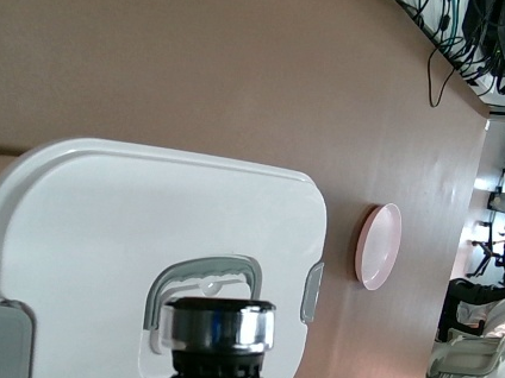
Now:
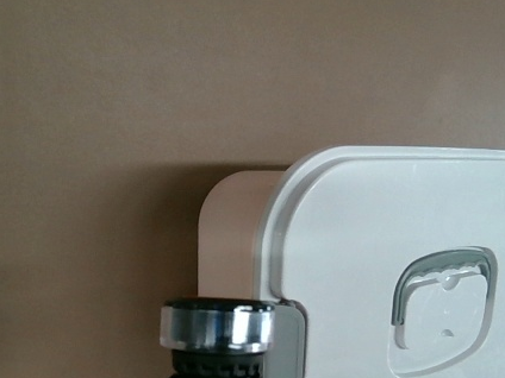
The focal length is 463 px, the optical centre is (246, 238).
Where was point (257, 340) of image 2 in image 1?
moved
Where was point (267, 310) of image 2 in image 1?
moved
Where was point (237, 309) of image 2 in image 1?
moved
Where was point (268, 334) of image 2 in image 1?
moved
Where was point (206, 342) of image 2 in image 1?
moved
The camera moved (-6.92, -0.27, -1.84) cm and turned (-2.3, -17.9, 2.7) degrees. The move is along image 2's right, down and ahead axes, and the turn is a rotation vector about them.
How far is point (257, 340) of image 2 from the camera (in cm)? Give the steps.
Match in image 1: it moved, so can't triangulate
Depth ~ 13.3 cm
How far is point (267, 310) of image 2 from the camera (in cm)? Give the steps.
Match in image 1: it moved, so can't triangulate
Depth ~ 13.8 cm
